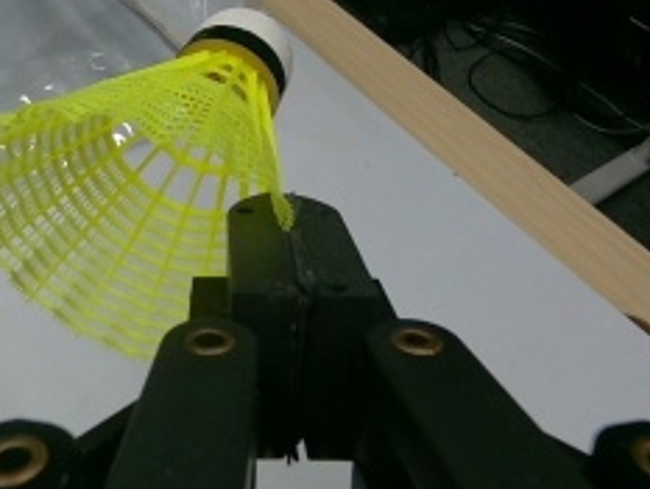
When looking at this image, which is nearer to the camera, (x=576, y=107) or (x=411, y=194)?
(x=411, y=194)

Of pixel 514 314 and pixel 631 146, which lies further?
pixel 631 146

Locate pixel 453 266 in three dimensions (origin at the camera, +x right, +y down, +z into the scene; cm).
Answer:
(7.1, 1.2, 36.3)

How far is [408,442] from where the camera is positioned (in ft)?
0.213

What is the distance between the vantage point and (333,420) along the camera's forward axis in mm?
84

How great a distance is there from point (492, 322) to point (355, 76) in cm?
23.7

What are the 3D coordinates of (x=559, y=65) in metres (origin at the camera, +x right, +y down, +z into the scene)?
(0.647, -0.504, 1.791)

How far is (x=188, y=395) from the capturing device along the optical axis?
6.3 cm

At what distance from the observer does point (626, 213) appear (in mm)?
1496

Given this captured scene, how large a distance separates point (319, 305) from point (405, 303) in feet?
0.859

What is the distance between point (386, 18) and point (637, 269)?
142.3cm

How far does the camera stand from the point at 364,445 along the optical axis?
8.2 cm

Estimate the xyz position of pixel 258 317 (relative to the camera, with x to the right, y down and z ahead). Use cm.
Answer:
(-0.9, 0.9, 8.0)

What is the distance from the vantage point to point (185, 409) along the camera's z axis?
61 millimetres

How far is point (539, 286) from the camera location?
1.222 feet

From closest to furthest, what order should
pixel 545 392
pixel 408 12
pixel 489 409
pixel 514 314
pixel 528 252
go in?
pixel 489 409 < pixel 545 392 < pixel 514 314 < pixel 528 252 < pixel 408 12

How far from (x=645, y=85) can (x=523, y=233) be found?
1712 millimetres

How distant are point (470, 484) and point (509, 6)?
211.0 cm

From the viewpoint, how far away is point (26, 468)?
0.054m

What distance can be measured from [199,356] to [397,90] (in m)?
0.453

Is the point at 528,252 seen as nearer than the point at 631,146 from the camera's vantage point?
Yes

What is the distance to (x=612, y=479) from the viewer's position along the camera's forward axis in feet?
0.203

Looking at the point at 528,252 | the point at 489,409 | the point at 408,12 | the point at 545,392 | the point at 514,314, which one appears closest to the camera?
the point at 489,409
